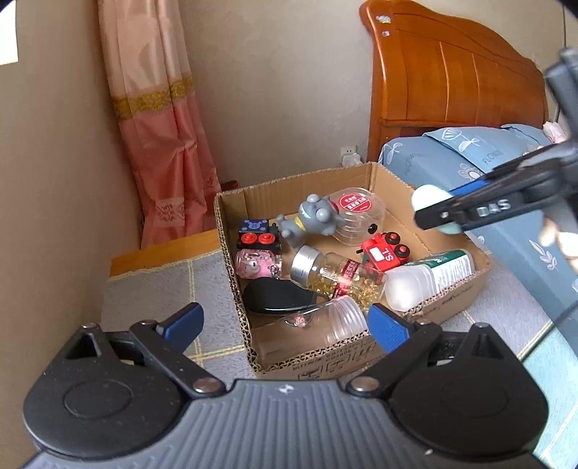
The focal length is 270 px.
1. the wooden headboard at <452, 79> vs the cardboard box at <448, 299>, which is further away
wooden headboard
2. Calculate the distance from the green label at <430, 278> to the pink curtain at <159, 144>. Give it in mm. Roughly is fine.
684
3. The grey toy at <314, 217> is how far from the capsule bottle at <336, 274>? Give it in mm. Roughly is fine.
81
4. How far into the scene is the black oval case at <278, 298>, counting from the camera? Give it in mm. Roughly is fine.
262
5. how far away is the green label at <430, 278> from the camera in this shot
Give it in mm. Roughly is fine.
215
